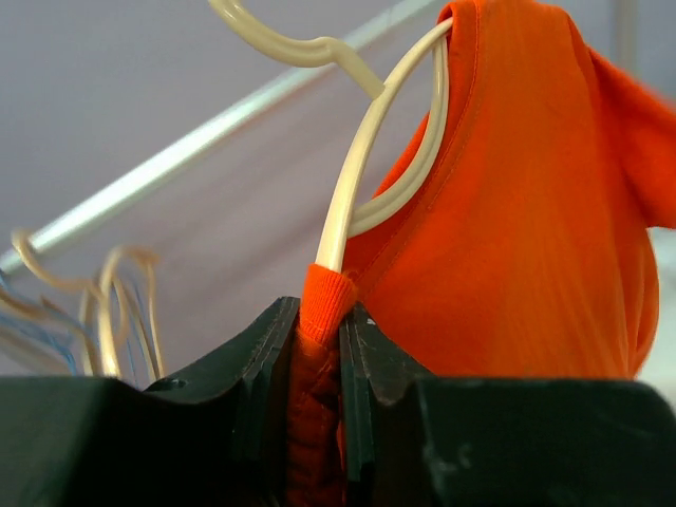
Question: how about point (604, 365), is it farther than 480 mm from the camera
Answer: no

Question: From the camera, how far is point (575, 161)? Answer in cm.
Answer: approx. 22.9 cm

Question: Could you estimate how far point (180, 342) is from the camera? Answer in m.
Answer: approx. 0.771 m

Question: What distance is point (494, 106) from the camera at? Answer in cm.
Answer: approx. 20.6 cm

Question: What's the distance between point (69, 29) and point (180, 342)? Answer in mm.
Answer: approx. 519 mm

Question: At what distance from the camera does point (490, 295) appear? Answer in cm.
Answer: approx. 18.9 cm

